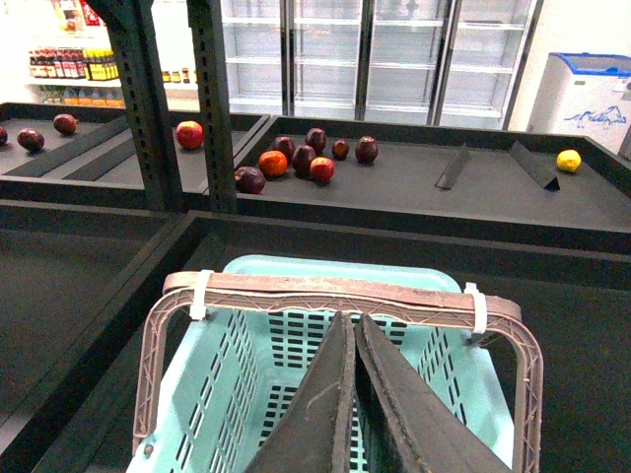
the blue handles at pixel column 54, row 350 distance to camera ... Blue handles not found
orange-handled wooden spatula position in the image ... Not in the image
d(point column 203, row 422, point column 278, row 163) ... 37.5 inches
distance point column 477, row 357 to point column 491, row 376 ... 0.9 inches
